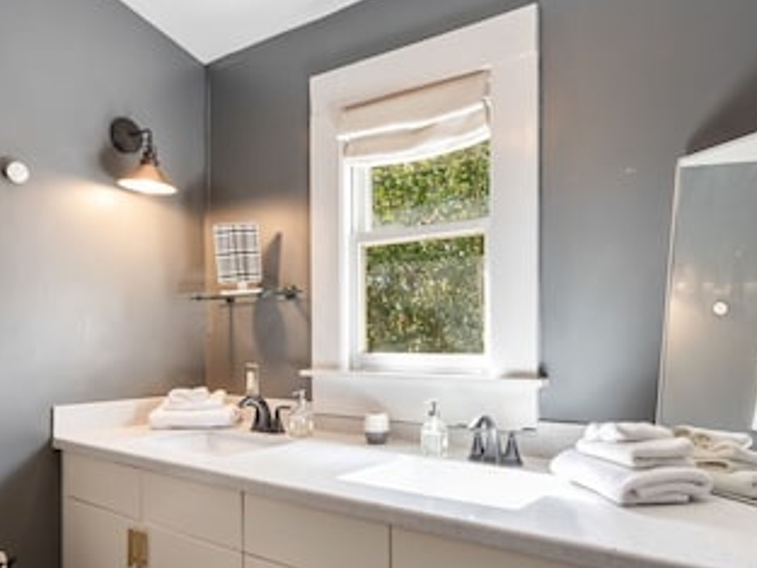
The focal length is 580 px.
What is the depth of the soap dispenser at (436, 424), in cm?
182.7
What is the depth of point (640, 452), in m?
1.285
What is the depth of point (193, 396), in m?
2.240
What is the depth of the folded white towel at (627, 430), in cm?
133.3
